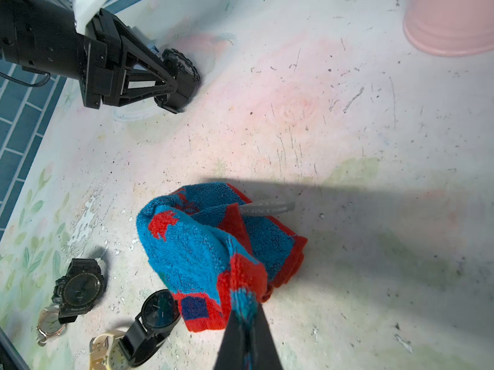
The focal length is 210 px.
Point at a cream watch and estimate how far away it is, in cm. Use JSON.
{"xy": [49, 328], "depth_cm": 29.9}
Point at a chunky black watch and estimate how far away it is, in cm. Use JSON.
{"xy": [80, 287], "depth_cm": 27.3}
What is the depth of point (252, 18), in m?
0.307
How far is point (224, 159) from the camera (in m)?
0.260
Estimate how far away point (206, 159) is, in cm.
27.2
